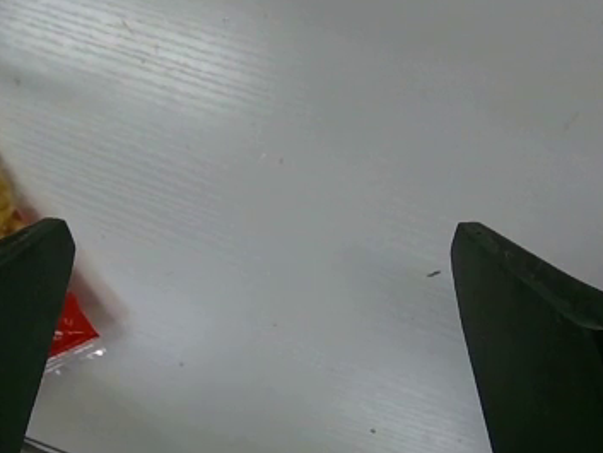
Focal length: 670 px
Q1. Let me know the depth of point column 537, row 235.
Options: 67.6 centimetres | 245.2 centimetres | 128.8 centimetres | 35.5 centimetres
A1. 35.5 centimetres

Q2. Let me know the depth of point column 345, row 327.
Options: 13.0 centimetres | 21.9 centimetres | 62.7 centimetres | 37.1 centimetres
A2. 37.1 centimetres

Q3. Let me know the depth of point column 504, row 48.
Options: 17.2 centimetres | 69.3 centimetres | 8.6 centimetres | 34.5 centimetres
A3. 34.5 centimetres

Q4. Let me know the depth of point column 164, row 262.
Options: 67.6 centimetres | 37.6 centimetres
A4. 37.6 centimetres

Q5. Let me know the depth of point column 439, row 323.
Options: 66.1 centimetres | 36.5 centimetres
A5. 36.5 centimetres

